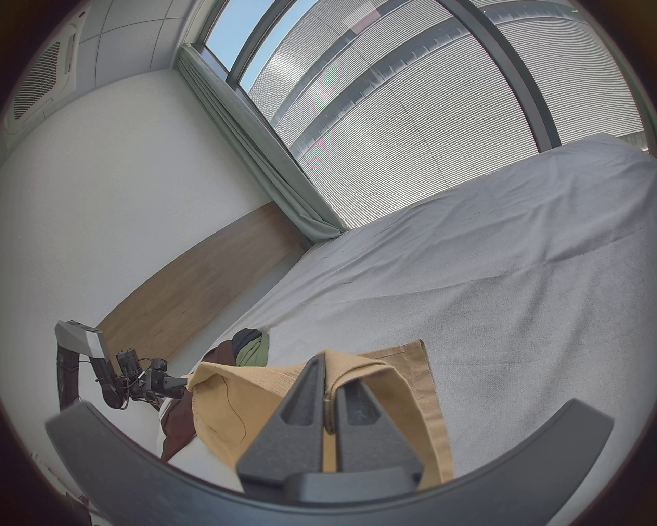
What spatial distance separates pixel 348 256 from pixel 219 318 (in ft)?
2.530

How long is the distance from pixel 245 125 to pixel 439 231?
1.345 m

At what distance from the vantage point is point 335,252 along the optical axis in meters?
0.902

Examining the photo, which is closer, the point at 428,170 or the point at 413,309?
the point at 413,309

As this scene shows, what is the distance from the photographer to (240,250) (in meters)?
1.046

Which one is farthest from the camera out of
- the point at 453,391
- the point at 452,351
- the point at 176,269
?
the point at 176,269

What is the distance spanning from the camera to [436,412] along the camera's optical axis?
13.2cm

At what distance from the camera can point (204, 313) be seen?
2.676 ft

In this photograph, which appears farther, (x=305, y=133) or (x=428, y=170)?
(x=305, y=133)

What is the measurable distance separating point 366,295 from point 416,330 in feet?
0.573

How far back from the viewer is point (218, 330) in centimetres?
84.1

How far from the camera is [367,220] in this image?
1.138 metres

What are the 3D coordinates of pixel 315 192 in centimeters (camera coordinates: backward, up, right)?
(-112.6, 46.6, -8.1)

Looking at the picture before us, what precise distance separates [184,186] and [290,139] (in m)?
0.772

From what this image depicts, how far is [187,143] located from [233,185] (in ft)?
1.695

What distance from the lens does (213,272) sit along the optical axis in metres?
0.908

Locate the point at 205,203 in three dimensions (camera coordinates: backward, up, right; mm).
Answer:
(-986, 389, -793)

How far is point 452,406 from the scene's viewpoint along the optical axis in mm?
129

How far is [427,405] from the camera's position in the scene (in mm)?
145

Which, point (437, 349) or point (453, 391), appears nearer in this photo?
point (453, 391)

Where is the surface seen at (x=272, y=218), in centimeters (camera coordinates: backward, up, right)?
(-124.8, 33.2, -40.2)

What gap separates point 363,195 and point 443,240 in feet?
2.473

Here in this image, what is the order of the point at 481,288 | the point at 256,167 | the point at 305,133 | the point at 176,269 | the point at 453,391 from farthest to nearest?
the point at 256,167, the point at 305,133, the point at 176,269, the point at 481,288, the point at 453,391
